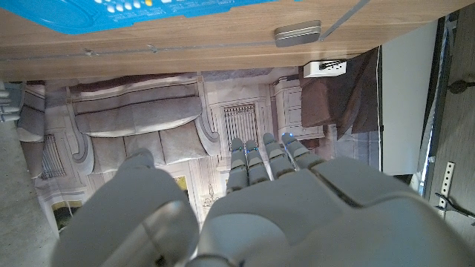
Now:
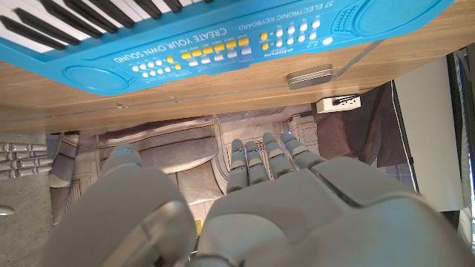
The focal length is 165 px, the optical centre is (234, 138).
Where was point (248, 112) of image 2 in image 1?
[234, 71]
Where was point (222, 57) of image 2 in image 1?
out of view
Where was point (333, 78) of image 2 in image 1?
[321, 38]
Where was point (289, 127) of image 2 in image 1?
[275, 90]
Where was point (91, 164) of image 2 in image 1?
[65, 119]
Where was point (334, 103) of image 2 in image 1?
[320, 67]
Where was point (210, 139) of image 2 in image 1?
[194, 98]
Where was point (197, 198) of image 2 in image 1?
[180, 156]
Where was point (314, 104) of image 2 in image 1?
[301, 67]
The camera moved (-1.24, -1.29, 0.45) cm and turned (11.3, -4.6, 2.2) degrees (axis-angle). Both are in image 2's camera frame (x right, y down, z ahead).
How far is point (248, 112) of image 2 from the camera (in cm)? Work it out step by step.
Match in image 1: (234, 71)
Lens distortion: small, but non-square pixels can throw off triangulation
Depth by eye ~ 74.9 cm
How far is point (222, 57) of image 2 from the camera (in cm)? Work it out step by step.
Match in image 1: out of view, so can't triangulate
Depth by eye ~ 19.2 cm
